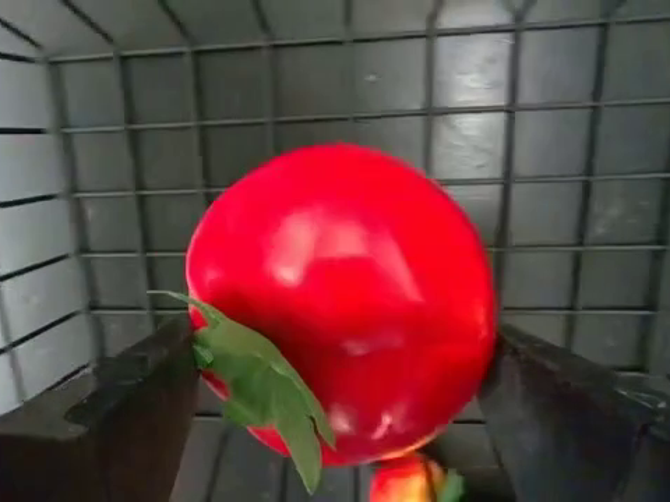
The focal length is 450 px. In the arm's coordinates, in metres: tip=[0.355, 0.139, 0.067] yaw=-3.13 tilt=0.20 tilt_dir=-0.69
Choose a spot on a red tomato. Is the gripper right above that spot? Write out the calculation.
Red tomato: at (341, 300)
Going straight down, the gripper lands at: (337, 333)
Gap right in the picture: about 0.002 m
Gap up in the picture: about 0.019 m
Picture right, in the arm's axes = (cos(yaw), sin(yaw)) = (cos(-3.13), sin(-3.13)) = (-1.000, -0.012)
Picture up, in the arm's axes = (-sin(yaw), cos(yaw)) = (0.012, -1.000)
Move = gap right * picture right + gap up * picture up = 0.002 * (-1.000, -0.012) + 0.019 * (0.012, -1.000) = (-0.002, -0.019) m
New position = tip + move = (0.355, 0.139) + (-0.002, -0.019) = (0.353, 0.120) m
Length of the move = sqrt((-0.002)^2 + (-0.019)^2) = 0.019 m
Lined up (within 0.02 m)? 0.019 < 0.02, so yes
